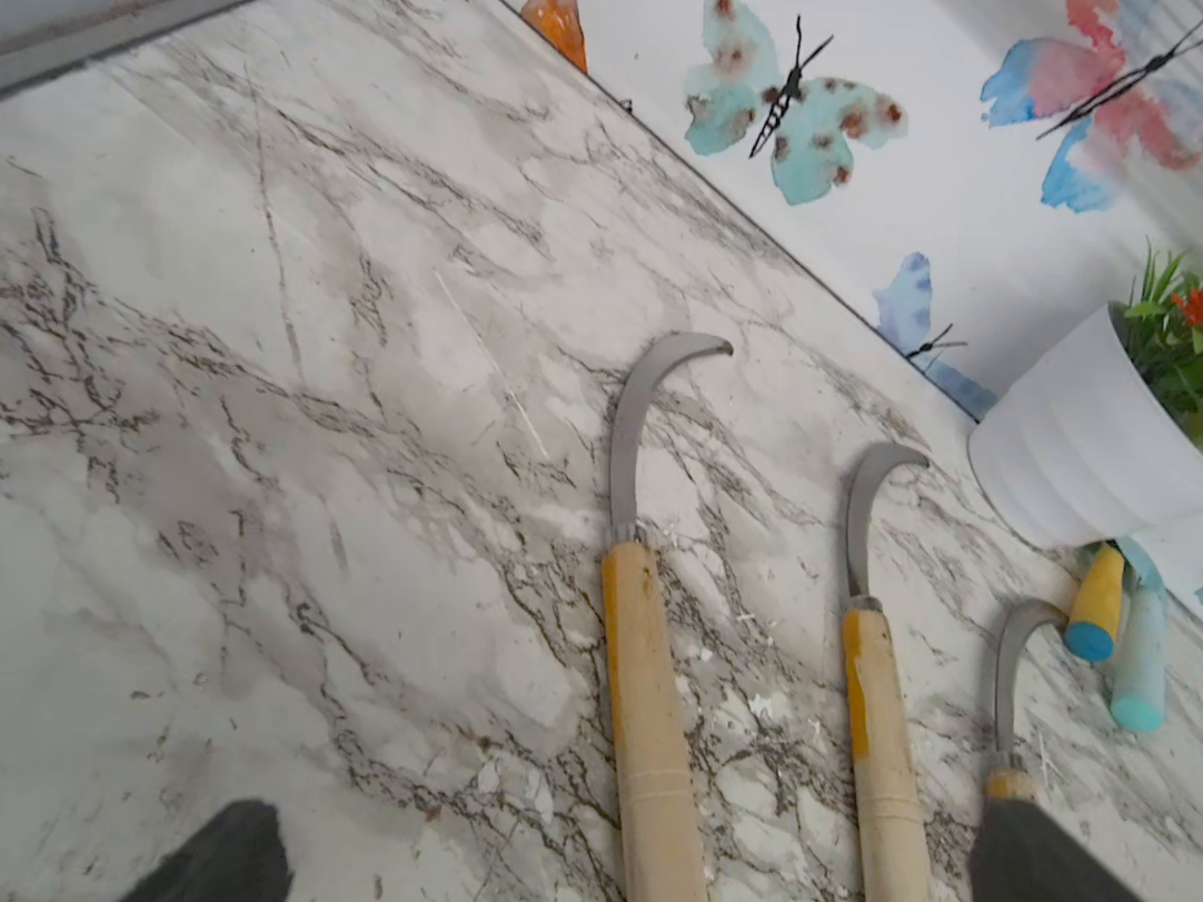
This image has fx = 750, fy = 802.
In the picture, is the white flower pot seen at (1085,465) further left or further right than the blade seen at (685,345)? right
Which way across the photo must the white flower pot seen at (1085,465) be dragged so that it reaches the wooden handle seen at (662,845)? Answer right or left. left
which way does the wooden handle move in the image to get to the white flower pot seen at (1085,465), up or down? up
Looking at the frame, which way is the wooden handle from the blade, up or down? down
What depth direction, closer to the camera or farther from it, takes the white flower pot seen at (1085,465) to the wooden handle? closer
